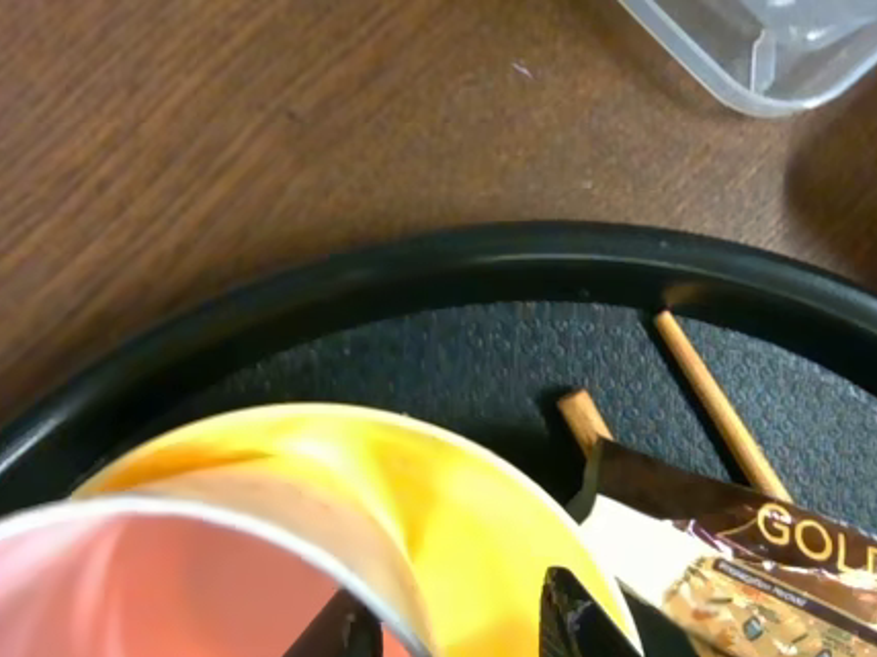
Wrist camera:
- Lateral shift needed to align the end effector with the wooden chopsticks at <724, 418>? Answer in millimetres.
- Right: 64mm
- How far does the gold-brown wrapper at <834, 594> sit to either side of the jaws? Answer in millimetres.
- Right: 76mm
- Measured only along the gripper's pointing direction, how far away from the fingertips is the wooden chopsticks at <724, 418>? Answer in millimetres.
- Approximately 71mm
- distance camera the gold-brown wrapper at <834, 594>
Answer in millimetres.
- Approximately 135mm
